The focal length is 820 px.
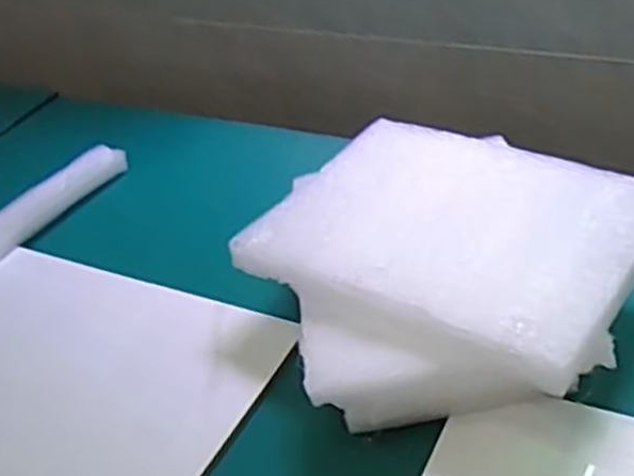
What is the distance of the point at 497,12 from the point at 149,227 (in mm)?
564

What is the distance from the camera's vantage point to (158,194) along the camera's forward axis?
3.744 ft

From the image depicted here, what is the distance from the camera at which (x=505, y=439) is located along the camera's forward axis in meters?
0.500

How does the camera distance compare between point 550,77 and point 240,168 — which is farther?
point 240,168

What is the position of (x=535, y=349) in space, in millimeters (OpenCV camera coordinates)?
(120, 61, 452)

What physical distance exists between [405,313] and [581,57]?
1.516ft

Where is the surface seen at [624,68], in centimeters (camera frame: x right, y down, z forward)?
(30.5, -16.7, 81.0)

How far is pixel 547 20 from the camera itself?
2.730 feet

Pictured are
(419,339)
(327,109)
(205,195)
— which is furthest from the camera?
(205,195)

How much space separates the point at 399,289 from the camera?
0.500m

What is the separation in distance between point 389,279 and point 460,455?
4.49 inches

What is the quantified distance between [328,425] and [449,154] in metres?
0.225

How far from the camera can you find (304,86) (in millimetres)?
1057

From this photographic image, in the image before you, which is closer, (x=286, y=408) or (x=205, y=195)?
(x=286, y=408)

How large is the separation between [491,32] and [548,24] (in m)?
0.059

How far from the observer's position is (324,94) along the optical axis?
105.4 cm

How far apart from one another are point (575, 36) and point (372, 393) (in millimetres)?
506

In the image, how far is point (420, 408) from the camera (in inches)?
19.74

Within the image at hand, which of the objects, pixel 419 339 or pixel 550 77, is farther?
pixel 550 77

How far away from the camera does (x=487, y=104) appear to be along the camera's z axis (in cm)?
90.8

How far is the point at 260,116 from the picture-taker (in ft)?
3.691

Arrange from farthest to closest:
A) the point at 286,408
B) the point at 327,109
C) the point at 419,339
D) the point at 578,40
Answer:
the point at 327,109 > the point at 578,40 > the point at 286,408 > the point at 419,339

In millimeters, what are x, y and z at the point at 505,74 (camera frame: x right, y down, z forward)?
(202, -175, 878)
